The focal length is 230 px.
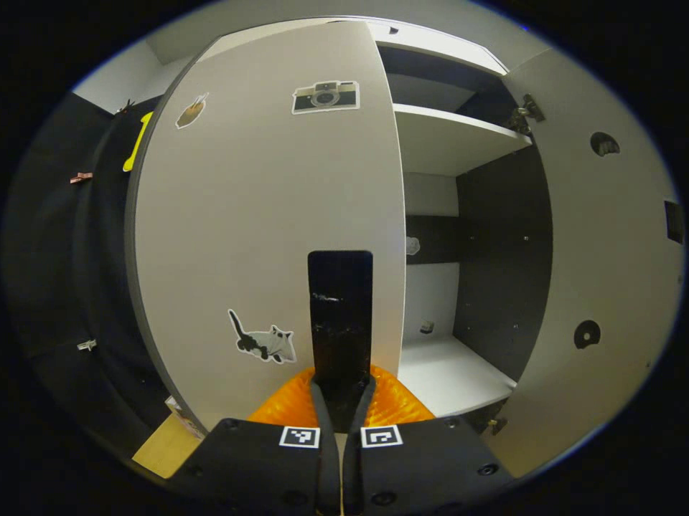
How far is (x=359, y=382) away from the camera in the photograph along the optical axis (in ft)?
0.409

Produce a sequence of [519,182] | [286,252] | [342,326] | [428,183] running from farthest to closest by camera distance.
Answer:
[428,183], [519,182], [286,252], [342,326]

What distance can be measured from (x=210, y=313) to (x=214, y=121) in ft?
0.676

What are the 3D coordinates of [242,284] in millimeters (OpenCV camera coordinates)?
(-82, 24, 170)

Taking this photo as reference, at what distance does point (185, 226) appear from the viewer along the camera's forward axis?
171 millimetres

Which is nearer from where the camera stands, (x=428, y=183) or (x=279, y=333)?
(x=279, y=333)

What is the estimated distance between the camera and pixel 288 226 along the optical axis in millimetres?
162

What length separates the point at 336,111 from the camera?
0.148m

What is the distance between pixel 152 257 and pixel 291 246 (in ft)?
0.520

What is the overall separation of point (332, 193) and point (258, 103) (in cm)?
12.4

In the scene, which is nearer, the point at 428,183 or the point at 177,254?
the point at 177,254

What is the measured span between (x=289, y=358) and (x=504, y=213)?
403 mm

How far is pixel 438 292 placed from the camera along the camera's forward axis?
512 mm

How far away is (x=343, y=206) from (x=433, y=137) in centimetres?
23.3

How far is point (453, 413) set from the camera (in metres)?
0.240

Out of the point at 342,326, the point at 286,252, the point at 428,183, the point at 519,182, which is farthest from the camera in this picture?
the point at 428,183

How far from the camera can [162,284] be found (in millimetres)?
177

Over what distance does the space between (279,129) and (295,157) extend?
3.5 cm

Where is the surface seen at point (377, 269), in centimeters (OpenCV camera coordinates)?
(2.2, 0.9, 15.2)

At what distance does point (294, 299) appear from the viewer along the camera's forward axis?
0.539 ft

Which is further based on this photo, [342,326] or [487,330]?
[487,330]

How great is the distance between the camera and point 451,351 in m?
0.445

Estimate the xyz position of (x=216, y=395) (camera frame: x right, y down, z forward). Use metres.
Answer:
(-0.141, 0.174, 0.182)
